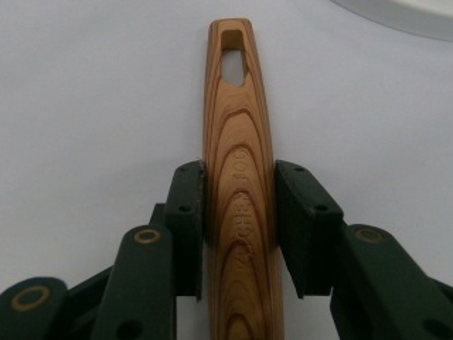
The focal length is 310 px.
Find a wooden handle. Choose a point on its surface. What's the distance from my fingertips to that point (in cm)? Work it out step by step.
Where the fingertips would meet: at (233, 190), depth ≈ 11.4 cm
Wooden handle: at (245, 286), depth ≈ 8.0 cm
Ahead = object depth - fingertip depth = 8.0 - 11.4 = -3.4 cm
Right of the fingertips ≈ 0.0 cm
Down from the fingertips ≈ 2.3 cm
Distance = √(ahead² + right² + down²) = √((-3.4)² + 0.0² + 2.3²) = 4.1 cm
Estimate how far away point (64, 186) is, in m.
0.11
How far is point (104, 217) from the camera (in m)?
0.11
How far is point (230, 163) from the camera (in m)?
0.09
